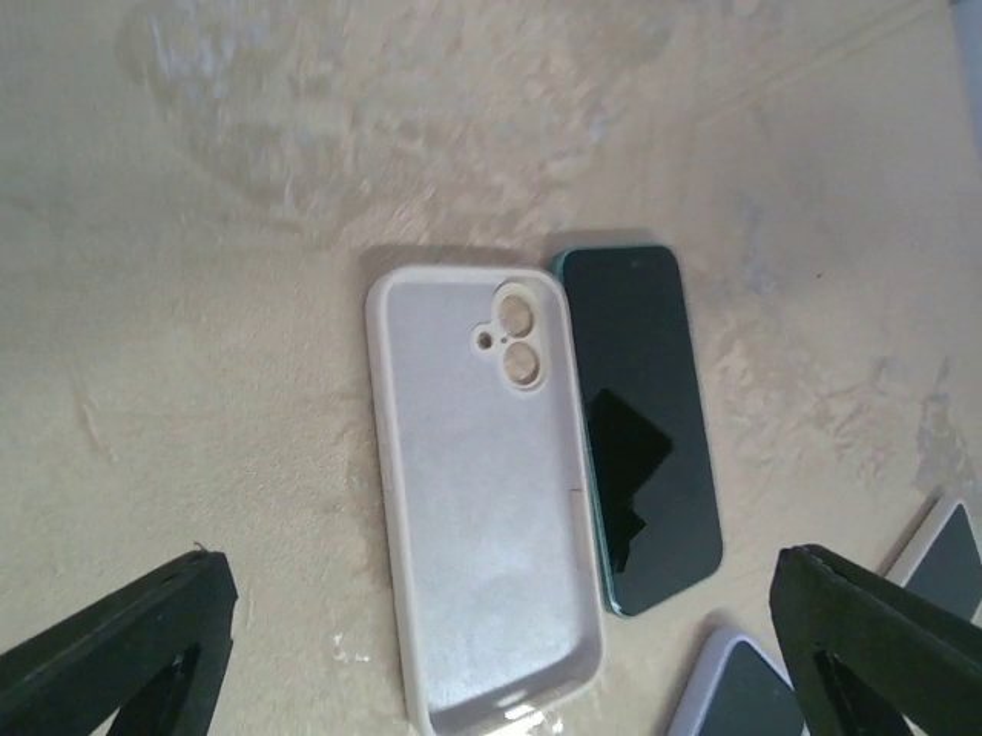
The remaining forward travel before the fingers are even with the glossy dark phone near (660, 535) is 12 centimetres.
From the hand's current position, the glossy dark phone near (660, 535) is to the right.
Counting only the direction the gripper points, the pale phone case near (488, 517) is ahead of the jaw tips by 10 centimetres.
